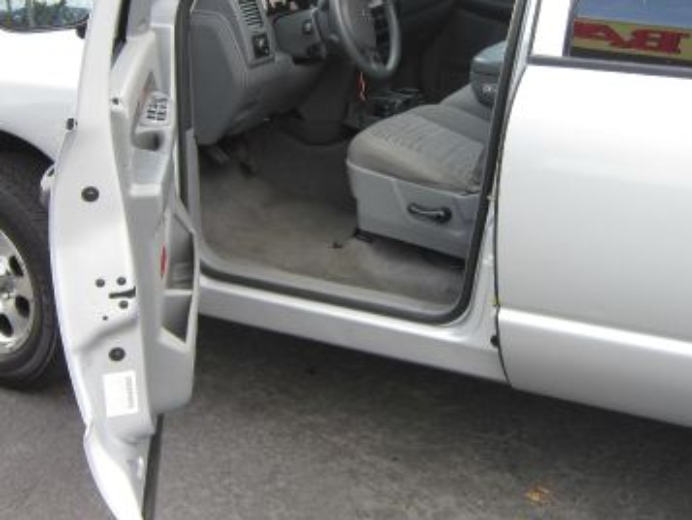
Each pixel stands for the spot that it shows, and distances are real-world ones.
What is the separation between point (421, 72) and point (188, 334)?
2268 millimetres

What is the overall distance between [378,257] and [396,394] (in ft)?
1.50

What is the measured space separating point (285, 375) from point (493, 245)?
3.88ft

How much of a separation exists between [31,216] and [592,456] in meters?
1.82

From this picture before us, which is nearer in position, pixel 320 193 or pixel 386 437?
pixel 386 437

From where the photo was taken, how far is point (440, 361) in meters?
3.10

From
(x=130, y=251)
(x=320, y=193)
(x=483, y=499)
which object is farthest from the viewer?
(x=320, y=193)

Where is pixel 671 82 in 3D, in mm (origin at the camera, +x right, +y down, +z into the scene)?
(759, -413, 2570)

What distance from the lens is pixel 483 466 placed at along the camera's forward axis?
10.9 ft

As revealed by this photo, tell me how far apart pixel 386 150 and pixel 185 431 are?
107 centimetres

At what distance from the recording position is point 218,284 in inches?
133

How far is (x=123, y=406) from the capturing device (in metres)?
2.49

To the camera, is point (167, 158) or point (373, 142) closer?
point (167, 158)

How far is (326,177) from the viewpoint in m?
4.24

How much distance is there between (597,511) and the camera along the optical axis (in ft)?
10.3

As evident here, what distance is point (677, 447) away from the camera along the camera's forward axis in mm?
3400

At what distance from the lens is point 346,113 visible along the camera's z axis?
4.30 metres

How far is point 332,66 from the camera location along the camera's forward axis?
166 inches

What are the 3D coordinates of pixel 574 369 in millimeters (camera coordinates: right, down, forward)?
(583, 278, 2867)

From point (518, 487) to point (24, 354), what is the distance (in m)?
1.58

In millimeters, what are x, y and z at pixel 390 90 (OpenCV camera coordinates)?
(177, -674, 4425)

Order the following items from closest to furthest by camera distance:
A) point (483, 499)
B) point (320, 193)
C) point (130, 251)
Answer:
1. point (130, 251)
2. point (483, 499)
3. point (320, 193)

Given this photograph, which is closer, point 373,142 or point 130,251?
point 130,251
